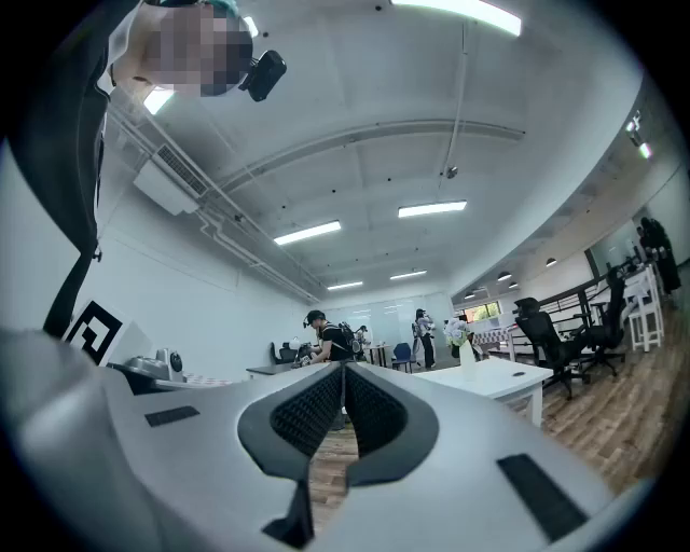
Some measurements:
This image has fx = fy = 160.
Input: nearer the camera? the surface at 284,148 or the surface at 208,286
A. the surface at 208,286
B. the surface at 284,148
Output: B.
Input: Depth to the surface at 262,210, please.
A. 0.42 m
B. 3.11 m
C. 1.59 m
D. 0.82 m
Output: B.
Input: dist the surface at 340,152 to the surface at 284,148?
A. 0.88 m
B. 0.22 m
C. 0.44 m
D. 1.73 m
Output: A.
